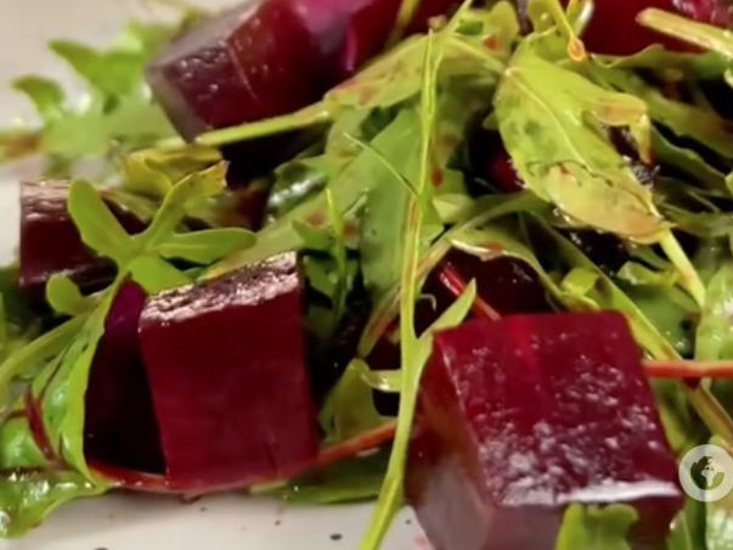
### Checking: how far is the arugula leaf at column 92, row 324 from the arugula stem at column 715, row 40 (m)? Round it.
0.08 metres

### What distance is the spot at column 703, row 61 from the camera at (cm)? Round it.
30 centimetres

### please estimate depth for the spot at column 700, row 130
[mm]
294 millimetres

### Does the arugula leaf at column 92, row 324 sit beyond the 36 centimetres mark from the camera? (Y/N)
N

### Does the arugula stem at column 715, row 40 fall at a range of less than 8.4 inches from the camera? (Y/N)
N

